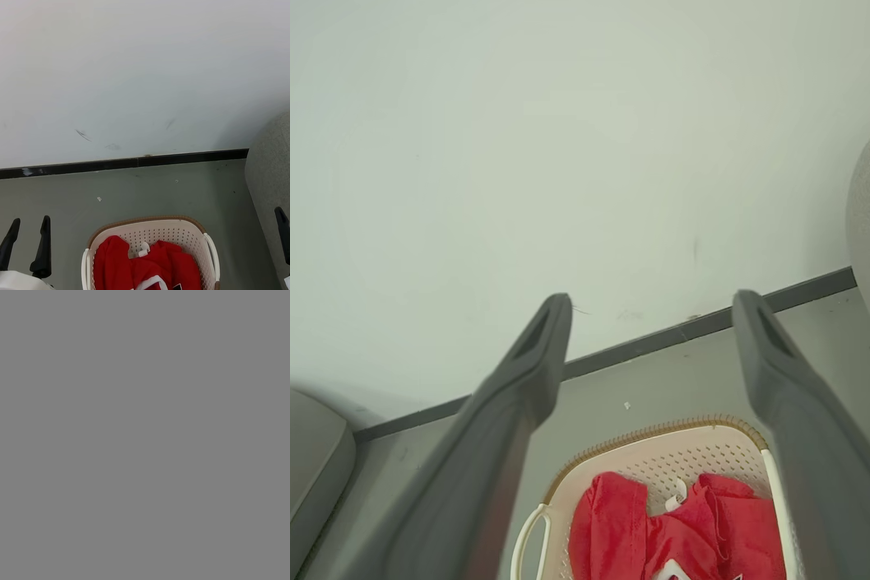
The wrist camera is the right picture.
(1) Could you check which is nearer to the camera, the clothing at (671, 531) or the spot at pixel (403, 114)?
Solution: The clothing at (671, 531)
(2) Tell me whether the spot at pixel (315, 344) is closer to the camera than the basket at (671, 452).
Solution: Nope
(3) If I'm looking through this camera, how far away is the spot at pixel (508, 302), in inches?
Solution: 30.6 inches
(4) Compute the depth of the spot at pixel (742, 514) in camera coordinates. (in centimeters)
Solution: 43.1 centimeters
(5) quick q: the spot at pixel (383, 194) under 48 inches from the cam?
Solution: Yep
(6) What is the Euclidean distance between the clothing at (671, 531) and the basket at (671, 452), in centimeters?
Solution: 8.6 centimeters
